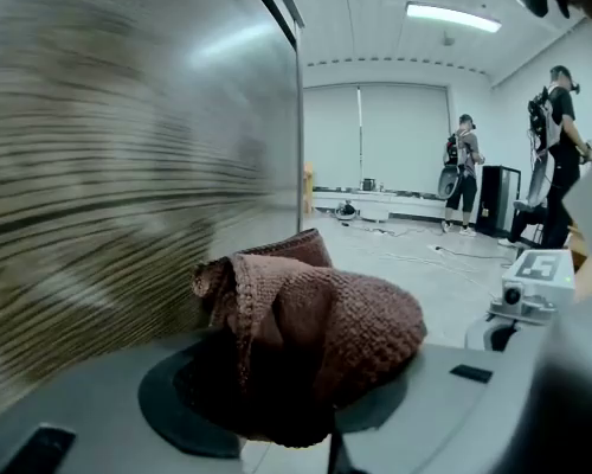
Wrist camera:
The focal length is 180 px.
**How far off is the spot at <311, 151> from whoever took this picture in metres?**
3.39 m.

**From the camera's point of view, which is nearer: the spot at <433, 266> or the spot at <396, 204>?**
The spot at <433, 266>.

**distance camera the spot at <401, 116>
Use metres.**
2.78 m.

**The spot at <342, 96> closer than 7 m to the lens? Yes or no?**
Yes.

